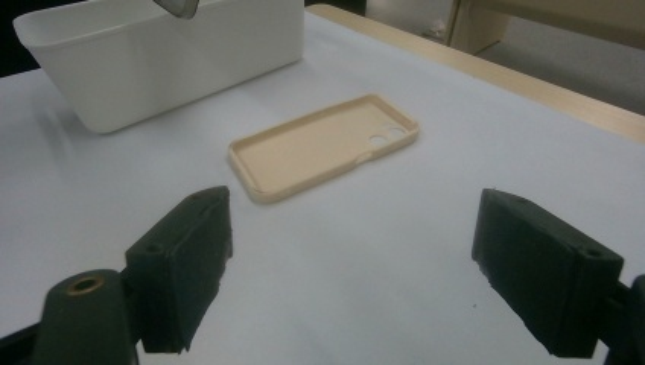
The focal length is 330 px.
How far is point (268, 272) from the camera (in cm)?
21.9
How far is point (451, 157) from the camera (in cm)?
29.2
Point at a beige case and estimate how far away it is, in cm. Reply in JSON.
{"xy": [292, 155], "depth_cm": 29.8}
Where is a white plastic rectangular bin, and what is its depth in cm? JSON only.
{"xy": [133, 61], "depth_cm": 30.3}
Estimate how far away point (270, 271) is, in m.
0.219
